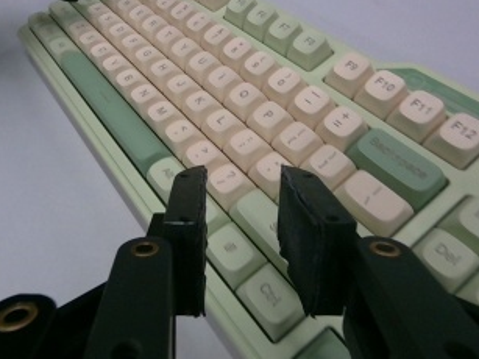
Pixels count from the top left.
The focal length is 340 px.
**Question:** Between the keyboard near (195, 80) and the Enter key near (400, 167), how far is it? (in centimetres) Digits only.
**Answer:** 11.6

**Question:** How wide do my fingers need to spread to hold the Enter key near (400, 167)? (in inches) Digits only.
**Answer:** 0.7

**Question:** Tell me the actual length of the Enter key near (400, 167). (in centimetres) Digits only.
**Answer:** 3.5

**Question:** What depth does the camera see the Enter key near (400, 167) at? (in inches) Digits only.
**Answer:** 5.3

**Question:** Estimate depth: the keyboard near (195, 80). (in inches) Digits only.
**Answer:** 7.7

